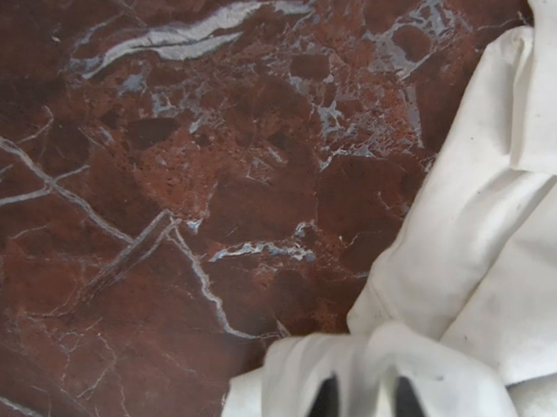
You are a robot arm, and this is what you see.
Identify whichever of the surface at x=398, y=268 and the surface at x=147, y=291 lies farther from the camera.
It would be the surface at x=147, y=291.
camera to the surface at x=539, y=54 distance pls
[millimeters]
It's 145 mm away.
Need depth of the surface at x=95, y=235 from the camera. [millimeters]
I'd say 226 mm.
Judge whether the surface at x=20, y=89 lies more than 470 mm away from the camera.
No
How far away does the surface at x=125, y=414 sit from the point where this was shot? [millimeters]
229 mm from the camera.
